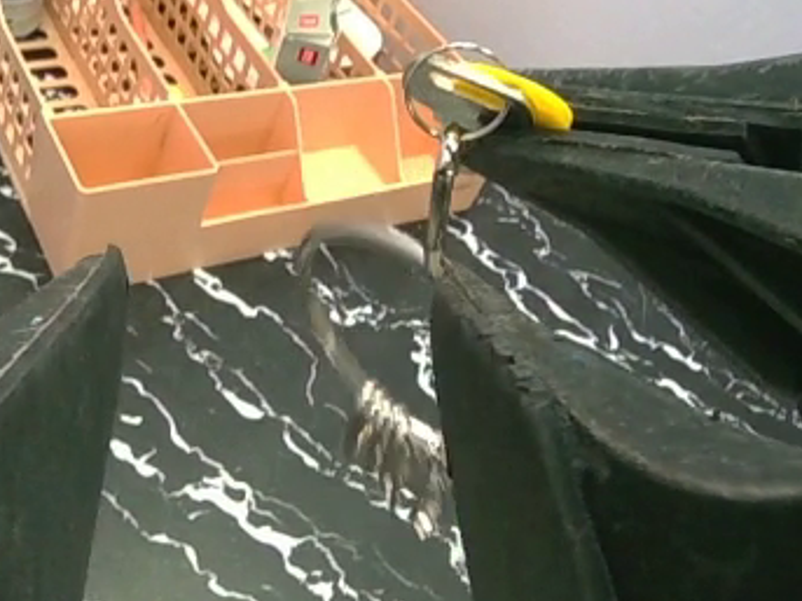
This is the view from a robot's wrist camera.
Prompt: With equal real widths, which would appear narrower in the image: the keys located at (524, 94) or the thin silver blade located at (391, 426)?
(1) the thin silver blade (2) the keys
Response: (1) the thin silver blade

Prompt: If the thin silver blade located at (391, 426) and the keys located at (524, 94) were lined up directly in front of the lens without changing how far each is from it, which would stay fully visible, the thin silver blade located at (391, 426) or the keys located at (524, 94)?
(1) the thin silver blade (2) the keys
Response: (2) the keys

